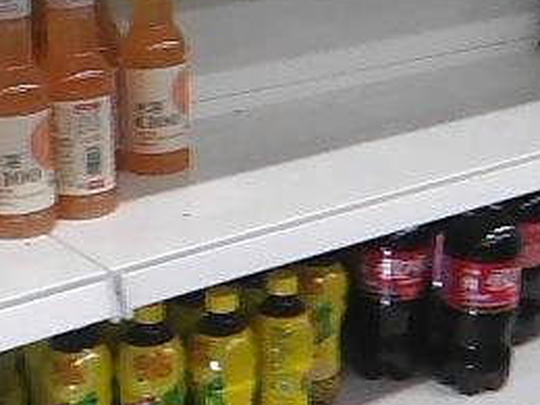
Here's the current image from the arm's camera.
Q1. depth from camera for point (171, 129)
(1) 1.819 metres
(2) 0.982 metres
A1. 2

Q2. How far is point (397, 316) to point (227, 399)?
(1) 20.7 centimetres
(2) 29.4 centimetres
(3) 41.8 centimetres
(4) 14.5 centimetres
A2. 2

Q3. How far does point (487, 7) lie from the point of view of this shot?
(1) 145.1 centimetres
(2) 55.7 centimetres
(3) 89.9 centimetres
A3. 1

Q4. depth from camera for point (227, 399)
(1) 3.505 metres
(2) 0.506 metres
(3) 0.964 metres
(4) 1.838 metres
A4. 3

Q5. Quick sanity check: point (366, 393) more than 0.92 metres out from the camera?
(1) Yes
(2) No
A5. 1

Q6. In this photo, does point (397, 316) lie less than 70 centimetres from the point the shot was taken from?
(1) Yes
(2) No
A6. 2

